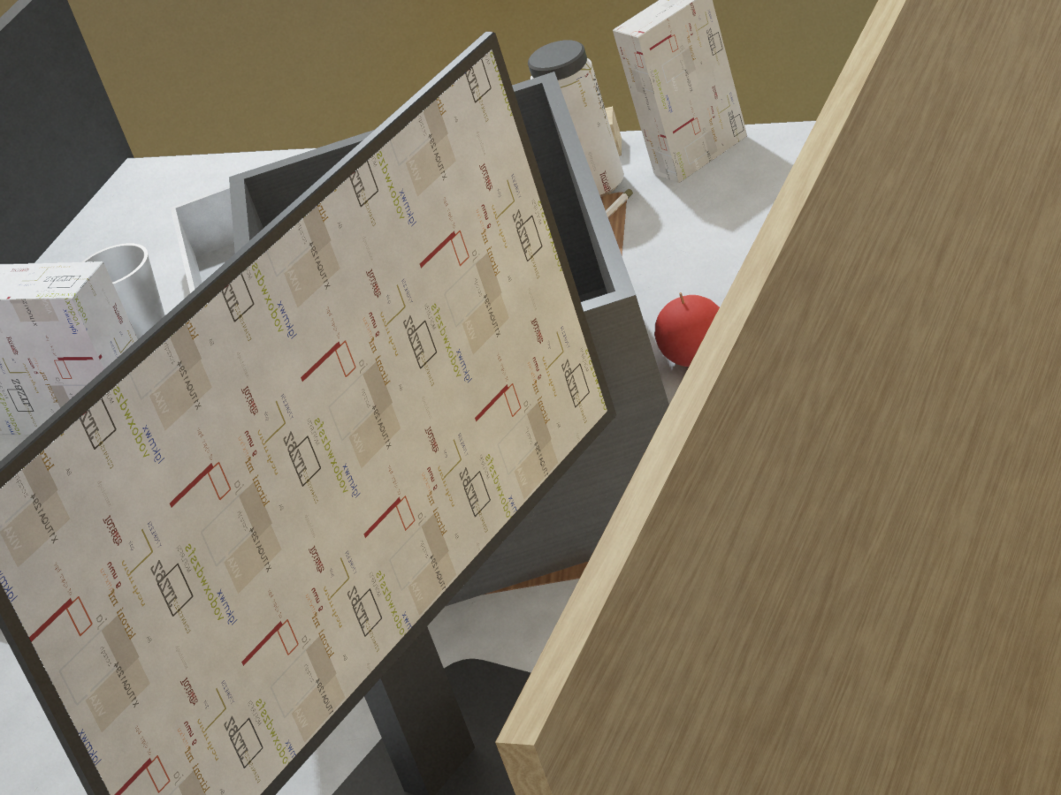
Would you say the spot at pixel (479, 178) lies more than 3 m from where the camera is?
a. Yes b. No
b
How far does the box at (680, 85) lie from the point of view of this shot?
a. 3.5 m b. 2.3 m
b
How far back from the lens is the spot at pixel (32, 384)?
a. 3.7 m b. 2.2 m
b
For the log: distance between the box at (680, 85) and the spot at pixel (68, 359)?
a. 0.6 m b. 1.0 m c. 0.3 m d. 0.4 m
a
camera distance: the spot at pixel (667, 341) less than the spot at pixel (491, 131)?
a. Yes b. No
b
